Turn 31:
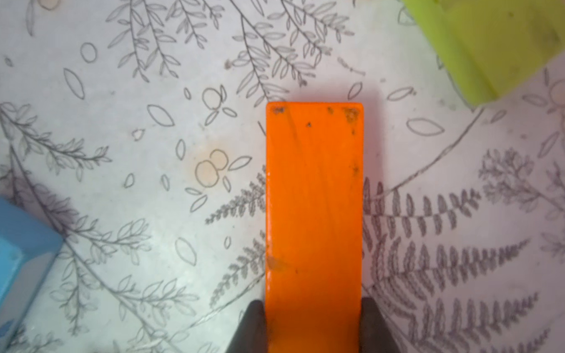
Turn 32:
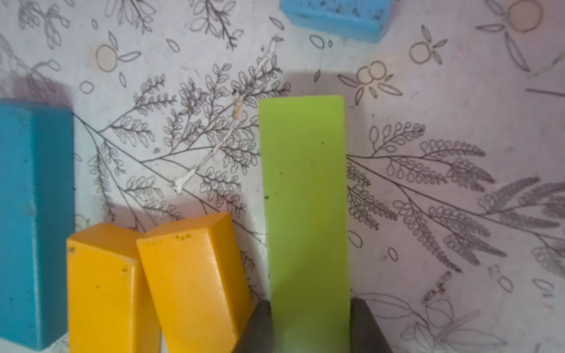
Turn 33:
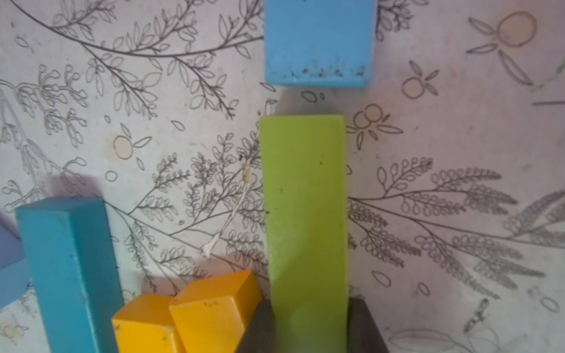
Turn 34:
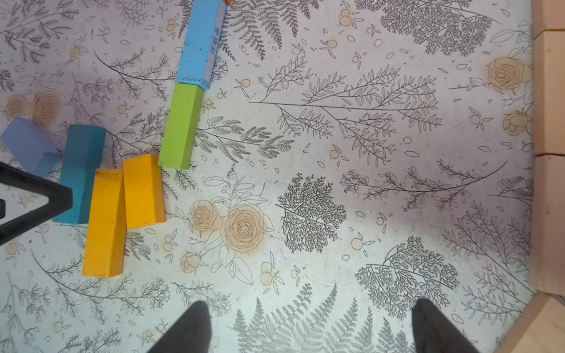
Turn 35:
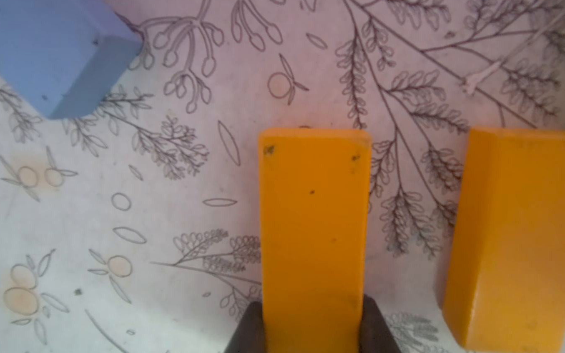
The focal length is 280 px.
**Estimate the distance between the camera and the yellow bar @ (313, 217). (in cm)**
7.5

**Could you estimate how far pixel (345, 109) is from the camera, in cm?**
8.2

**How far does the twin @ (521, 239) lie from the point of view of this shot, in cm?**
6.9

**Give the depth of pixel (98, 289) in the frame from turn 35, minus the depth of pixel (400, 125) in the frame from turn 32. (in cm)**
2.8

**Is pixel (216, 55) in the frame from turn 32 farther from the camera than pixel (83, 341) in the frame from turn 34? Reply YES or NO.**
NO

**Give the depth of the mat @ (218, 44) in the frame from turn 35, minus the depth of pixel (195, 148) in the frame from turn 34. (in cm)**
-19.5

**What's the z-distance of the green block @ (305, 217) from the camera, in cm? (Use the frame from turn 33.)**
8.1

